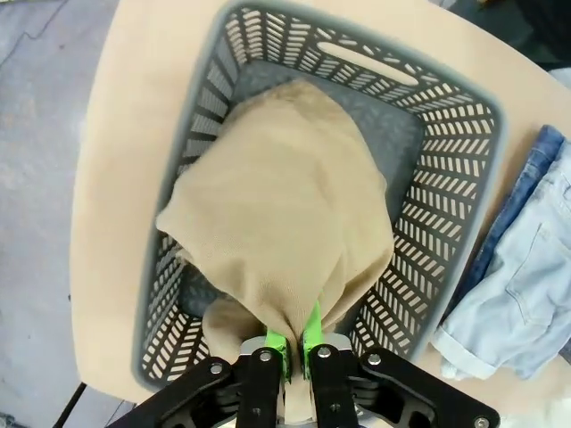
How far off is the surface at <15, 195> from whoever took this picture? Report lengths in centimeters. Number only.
110.7
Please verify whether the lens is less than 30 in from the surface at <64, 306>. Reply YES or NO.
NO.
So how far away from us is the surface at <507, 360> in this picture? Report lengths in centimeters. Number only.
33.7
